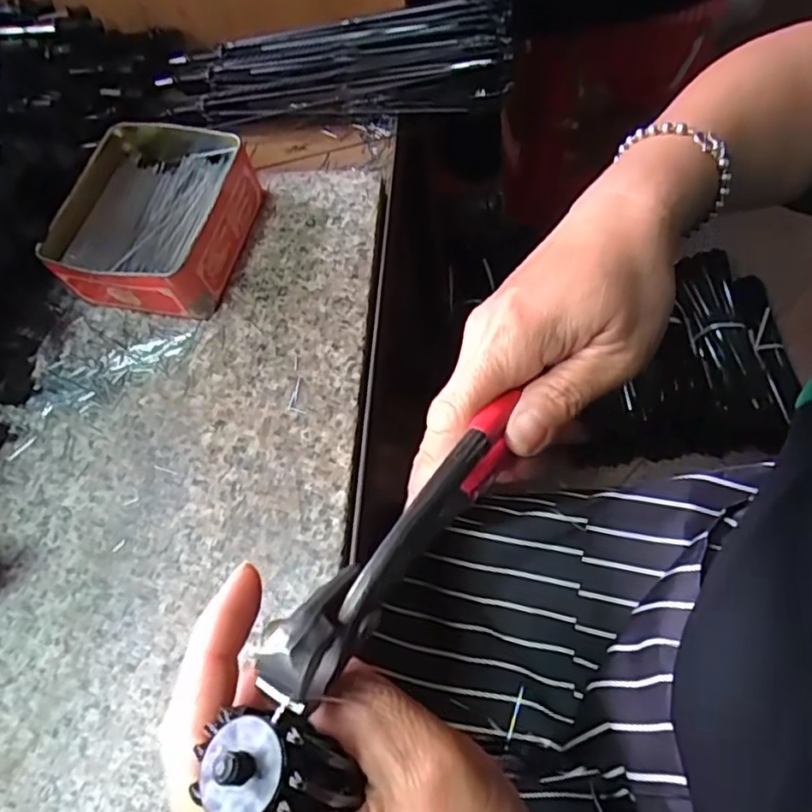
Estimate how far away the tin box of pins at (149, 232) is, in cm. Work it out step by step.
Opposite edges: (195, 127), (115, 307)
True size ≈ 13.0 cm
Size in pixels = √((195 − 115)² + (307 − 127)²) = 197 px
Focal length ≈ 620 px
Depth = focal length × true size / size in pixels = 620 × 13.0 / 197 = 40.9 cm
